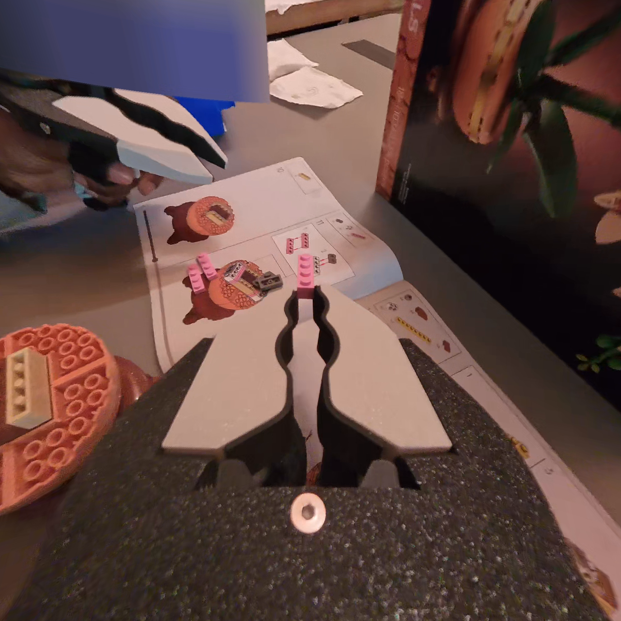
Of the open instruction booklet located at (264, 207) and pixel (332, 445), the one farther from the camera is the open instruction booklet located at (264, 207).
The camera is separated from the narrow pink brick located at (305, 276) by 0.139 m.
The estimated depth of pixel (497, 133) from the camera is 0.155 m.
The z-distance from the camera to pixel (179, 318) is 0.199 m.
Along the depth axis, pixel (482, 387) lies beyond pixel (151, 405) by 0.096 m.
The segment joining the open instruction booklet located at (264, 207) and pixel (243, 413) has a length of 0.238 m.
